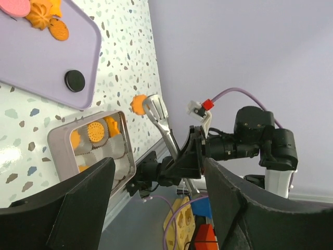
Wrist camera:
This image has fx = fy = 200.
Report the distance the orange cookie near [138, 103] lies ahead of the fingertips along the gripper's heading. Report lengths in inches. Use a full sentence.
The approach depth from the fingertips to the orange cookie near [138, 103] is about 8.7 inches.

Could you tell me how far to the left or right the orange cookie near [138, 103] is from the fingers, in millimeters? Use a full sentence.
For the fingers to line up with the orange cookie near [138, 103], the hand should shift 53 millimeters left.

